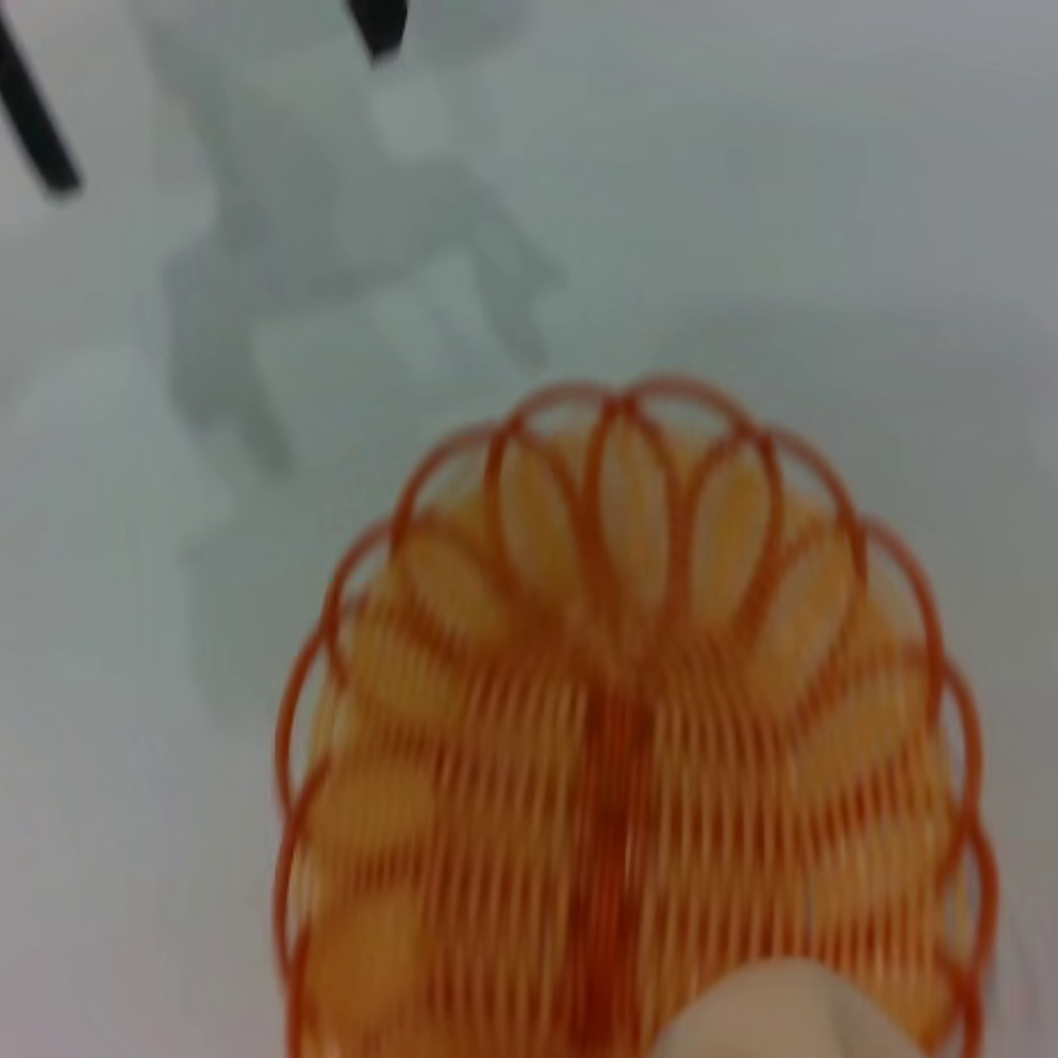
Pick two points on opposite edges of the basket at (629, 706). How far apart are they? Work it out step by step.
Actual span ≈ 16.6 cm
Opposite edges: (278, 734), (977, 734)
Span in the image = 977 − 278 = 699 px
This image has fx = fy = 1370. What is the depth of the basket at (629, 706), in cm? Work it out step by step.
Distance = focal length × actual span / span in the image = 1370 × 16.6 / 699 = 32.5 cm
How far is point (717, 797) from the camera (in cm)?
29.6
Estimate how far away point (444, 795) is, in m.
0.29
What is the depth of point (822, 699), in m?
0.30
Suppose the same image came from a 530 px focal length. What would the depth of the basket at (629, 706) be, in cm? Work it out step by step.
Distance = focal length × actual span / span in the image = 530 × 16.6 / 699 = 12.6 cm
